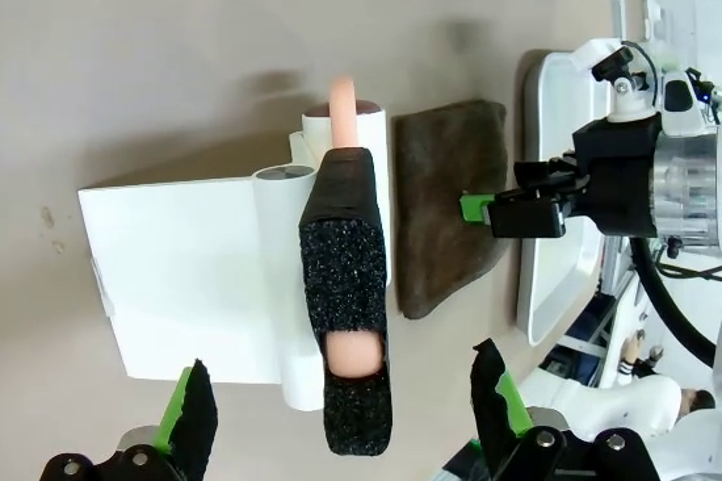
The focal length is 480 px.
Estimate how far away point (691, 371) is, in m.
2.425
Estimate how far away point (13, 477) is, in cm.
19.7
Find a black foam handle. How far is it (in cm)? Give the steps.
Pixel: (344, 287)
Opposite edges: (308, 307), (385, 299)
Apparent size = √((385 - 308)² + (307 - 299)²) = 77 px
Real size ≈ 2.0 cm
Depth = focal length · real size / apparent size = 480 · 2.0 / 77 = 12.5 cm
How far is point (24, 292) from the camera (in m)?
0.194
